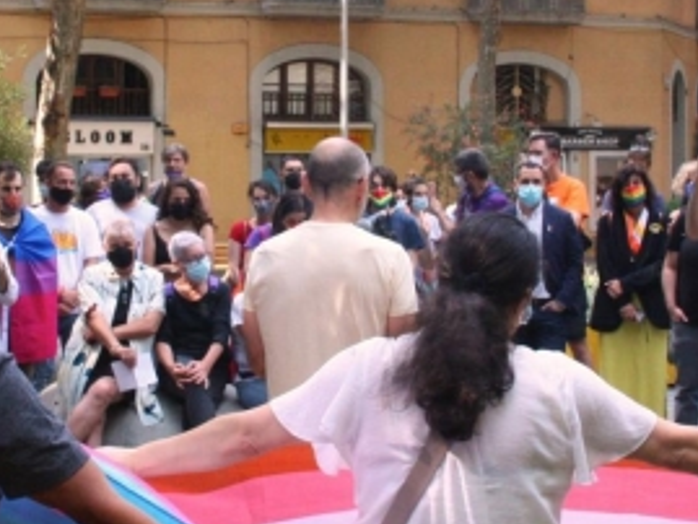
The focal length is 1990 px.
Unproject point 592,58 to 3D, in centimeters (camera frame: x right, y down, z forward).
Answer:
(512, -429, 4228)

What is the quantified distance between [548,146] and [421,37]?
25647 millimetres

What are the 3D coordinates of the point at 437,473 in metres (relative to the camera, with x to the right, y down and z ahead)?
(0.18, 0.43, 4.05)

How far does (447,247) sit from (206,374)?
6.79 meters

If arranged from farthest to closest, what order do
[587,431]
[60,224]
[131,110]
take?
1. [131,110]
2. [60,224]
3. [587,431]

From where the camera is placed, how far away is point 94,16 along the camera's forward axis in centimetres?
3774

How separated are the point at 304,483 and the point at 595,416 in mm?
1403

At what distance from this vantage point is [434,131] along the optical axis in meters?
37.5

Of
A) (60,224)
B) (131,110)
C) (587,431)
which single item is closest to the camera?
(587,431)

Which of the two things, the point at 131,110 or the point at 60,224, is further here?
the point at 131,110

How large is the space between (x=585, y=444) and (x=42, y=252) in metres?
7.28

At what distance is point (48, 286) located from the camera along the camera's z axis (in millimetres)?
11088

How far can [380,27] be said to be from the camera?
40.2 metres

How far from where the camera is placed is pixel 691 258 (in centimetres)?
1109

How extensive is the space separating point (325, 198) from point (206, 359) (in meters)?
4.62

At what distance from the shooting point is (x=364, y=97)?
1586 inches

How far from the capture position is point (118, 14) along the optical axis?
1497 inches

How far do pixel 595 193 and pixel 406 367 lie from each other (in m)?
38.1

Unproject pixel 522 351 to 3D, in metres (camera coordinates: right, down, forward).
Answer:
(0.36, 0.19, 4.20)

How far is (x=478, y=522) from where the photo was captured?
13.2ft

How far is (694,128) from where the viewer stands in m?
46.4
